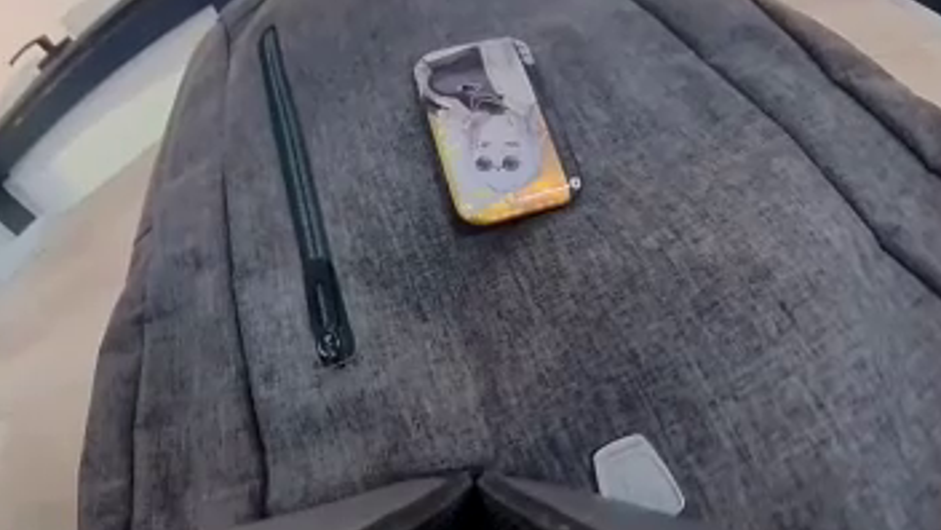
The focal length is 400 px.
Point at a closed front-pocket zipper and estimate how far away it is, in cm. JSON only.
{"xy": [298, 202], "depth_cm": 14.6}
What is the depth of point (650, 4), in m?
0.153
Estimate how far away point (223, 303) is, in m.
0.135
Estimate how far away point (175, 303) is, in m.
0.134
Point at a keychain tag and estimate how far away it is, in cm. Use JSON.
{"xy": [498, 140], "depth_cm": 13.2}
